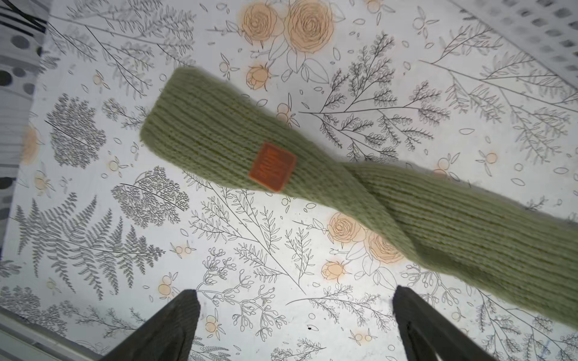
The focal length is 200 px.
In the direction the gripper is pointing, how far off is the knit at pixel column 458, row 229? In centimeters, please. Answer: About 6.8 centimeters.
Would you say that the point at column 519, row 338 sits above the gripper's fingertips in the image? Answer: No.
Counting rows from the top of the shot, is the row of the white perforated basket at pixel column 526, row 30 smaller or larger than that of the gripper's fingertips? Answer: The row number is smaller for the white perforated basket at pixel column 526, row 30.
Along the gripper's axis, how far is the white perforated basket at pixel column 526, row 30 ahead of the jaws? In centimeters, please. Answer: 12.2 centimeters along the approach axis.
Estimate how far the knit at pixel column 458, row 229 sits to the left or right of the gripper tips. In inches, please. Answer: Something like 5.3 inches right.
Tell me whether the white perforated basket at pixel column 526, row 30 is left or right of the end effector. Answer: It's right for the white perforated basket at pixel column 526, row 30.
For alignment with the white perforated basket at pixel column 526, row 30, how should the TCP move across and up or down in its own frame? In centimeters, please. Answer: The in-plane displacement from the gripper axis to the white perforated basket at pixel column 526, row 30 amounts to 17.6 centimeters right and 11.4 centimeters up.
